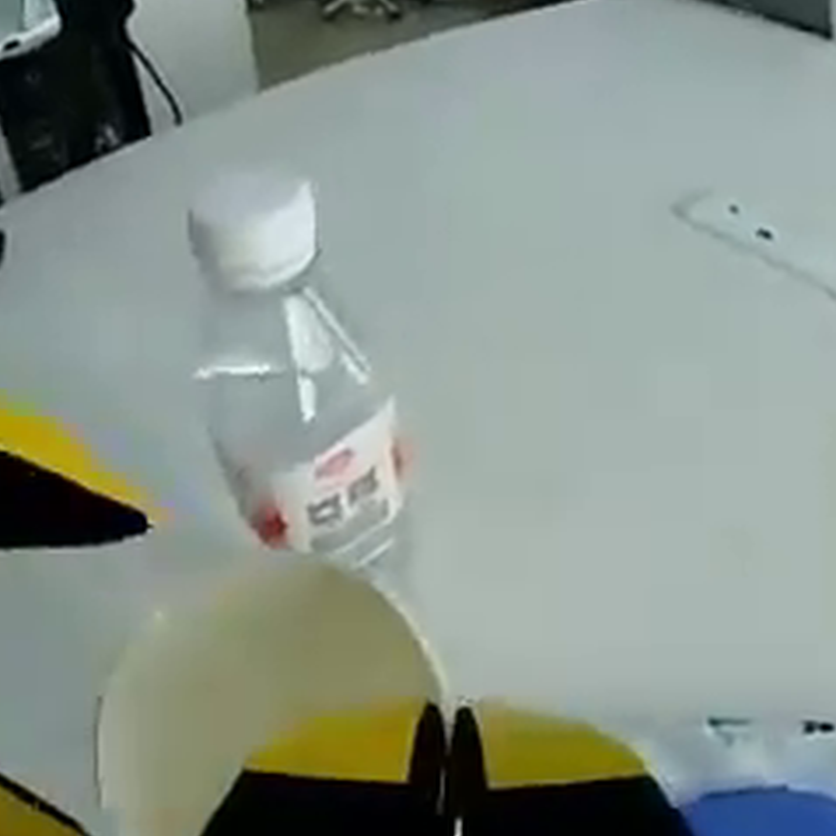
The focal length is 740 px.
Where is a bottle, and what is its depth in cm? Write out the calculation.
Position in the image: (313, 456)
Endpoints: (205, 400), (363, 357)
Span in pixels = sqrt((363 - 205)^2 + (400 - 357)^2) = 164 px
Physical span ≈ 4.8 cm
Depth = focal length * physical span / span in pixels = 740 * 4.8 / 164 = 21.7 cm
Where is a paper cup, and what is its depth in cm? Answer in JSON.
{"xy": [281, 641], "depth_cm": 13.5}
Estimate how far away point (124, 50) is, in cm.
79.4
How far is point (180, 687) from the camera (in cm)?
13.2
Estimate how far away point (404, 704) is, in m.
0.10
